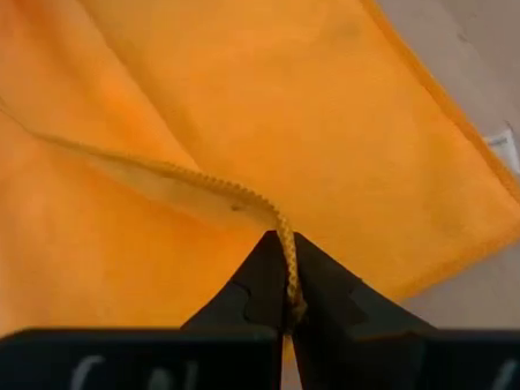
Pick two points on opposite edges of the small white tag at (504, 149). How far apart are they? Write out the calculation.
Real size ≈ 2.0 cm
Endpoints: (498, 133), (516, 175)
Apparent size = √((516 − 498)² + (175 − 133)²) = 46 px
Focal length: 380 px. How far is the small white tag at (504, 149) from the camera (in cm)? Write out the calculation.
Distance = focal length × real size ÷ apparent size = 380 × 2.0 ÷ 46 = 16.5 cm
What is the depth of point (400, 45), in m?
0.177
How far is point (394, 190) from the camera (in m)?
0.158
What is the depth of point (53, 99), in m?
0.199
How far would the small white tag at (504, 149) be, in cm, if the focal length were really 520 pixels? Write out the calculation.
Distance = focal length × real size ÷ apparent size = 520 × 2.0 ÷ 46 = 22.6 cm
